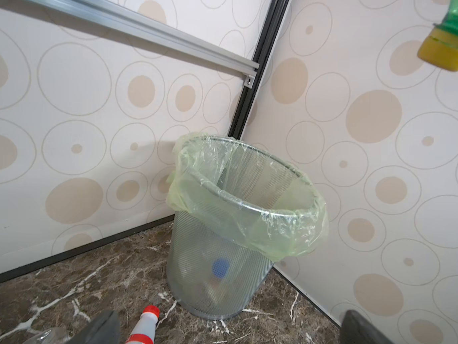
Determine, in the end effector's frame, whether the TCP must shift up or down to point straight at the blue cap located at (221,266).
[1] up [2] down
2
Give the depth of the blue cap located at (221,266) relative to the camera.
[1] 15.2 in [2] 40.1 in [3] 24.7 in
1
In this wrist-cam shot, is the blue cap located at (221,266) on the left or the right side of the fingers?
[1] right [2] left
2
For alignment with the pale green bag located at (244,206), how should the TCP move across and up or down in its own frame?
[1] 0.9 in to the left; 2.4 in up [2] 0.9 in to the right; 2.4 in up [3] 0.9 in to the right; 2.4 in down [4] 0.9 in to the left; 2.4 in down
3
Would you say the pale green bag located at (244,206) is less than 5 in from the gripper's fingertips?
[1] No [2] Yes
1
